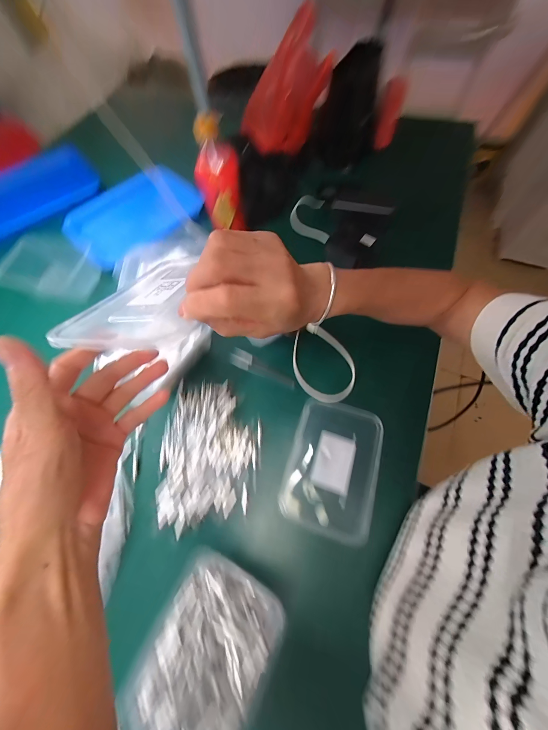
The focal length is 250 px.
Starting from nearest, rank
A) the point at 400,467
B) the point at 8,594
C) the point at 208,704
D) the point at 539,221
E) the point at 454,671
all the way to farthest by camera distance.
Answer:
the point at 8,594 < the point at 454,671 < the point at 208,704 < the point at 400,467 < the point at 539,221

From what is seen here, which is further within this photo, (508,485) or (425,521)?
(425,521)

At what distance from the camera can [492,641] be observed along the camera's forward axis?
0.169 meters

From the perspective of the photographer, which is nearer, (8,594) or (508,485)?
(8,594)

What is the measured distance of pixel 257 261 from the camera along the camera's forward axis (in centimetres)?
16.3

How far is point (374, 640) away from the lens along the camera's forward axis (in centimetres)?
22.8

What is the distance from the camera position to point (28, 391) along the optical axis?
0.143 meters

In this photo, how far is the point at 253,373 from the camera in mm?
412

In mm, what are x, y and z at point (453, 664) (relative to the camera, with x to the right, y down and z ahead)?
(122, 204, 170)

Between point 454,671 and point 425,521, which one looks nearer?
point 454,671

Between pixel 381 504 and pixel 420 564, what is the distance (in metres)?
0.157

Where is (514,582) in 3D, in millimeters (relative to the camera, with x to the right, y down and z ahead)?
(178, 162, 185)

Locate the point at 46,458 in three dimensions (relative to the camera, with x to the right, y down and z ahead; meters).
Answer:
(-0.128, 0.053, 0.141)

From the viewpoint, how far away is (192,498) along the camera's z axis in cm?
34.5

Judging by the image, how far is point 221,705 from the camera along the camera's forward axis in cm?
23.2

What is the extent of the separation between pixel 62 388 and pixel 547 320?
40.9 centimetres

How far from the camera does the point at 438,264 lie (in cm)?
182.5

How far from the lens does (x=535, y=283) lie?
59.74 inches

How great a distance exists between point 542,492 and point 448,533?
8.6cm

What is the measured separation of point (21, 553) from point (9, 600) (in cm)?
2.1

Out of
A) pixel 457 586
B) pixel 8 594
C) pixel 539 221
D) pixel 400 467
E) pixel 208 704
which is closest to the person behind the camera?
pixel 8 594

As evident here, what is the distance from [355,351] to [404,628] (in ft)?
1.102

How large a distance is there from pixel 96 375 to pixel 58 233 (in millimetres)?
608
